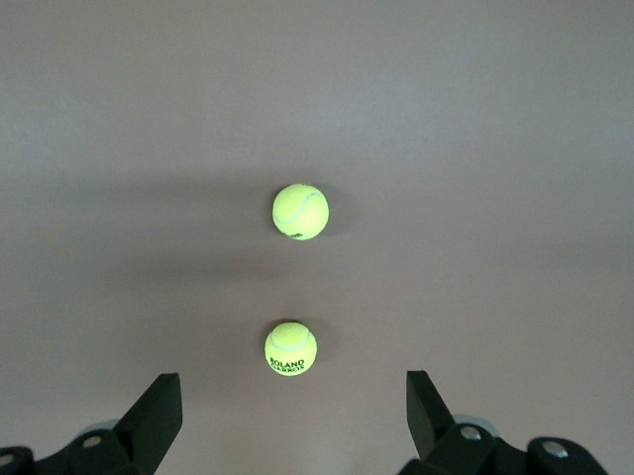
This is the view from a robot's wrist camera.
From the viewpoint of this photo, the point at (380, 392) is 23 in away.
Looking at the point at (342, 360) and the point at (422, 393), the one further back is the point at (342, 360).
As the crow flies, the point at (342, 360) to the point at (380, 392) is 3 in.
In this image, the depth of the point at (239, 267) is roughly 21 in.
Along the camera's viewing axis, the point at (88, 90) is 18 in out.
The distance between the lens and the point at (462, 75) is 19 in.
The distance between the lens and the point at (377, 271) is 21 in.
